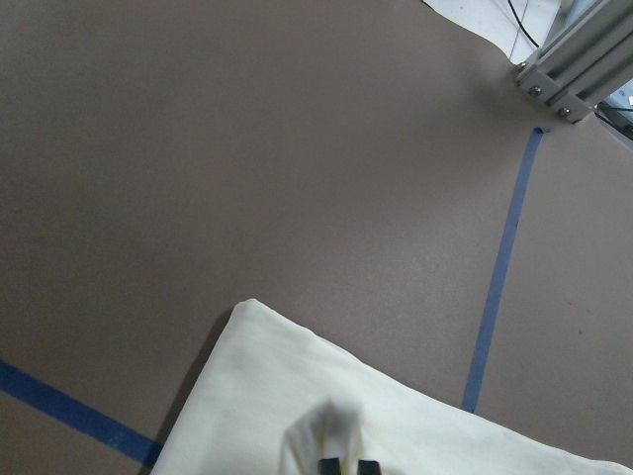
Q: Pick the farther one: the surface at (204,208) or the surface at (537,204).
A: The surface at (537,204) is more distant.
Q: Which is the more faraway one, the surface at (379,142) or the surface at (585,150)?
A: The surface at (585,150), it's more distant.
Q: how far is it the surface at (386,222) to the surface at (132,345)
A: The distance is about 170 mm.
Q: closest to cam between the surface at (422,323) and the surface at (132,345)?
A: Going with the surface at (132,345).
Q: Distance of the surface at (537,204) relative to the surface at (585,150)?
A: They're about 97 mm apart.
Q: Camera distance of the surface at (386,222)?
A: The camera is 303 mm from the surface at (386,222).
